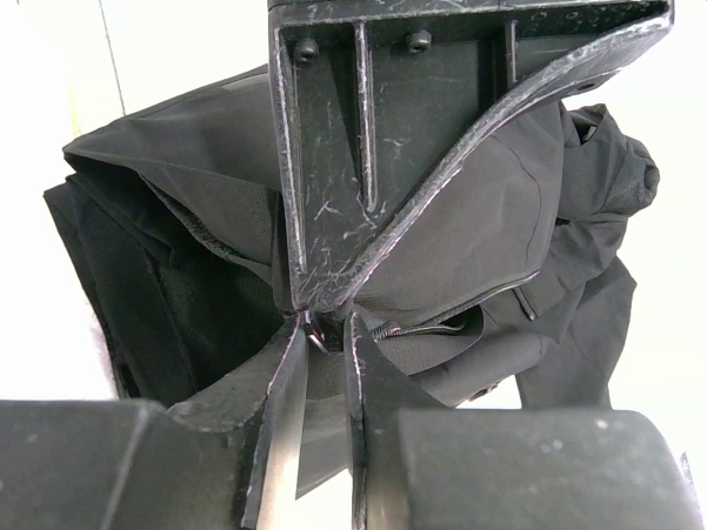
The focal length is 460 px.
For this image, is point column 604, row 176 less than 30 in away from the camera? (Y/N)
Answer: Y
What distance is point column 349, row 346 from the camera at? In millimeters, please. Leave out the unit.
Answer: 113
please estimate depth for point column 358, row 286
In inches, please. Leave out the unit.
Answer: 5
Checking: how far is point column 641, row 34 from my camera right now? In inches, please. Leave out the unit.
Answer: 4
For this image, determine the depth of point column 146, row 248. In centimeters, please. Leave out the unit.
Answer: 26
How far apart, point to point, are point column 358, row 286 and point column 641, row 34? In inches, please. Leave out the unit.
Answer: 4
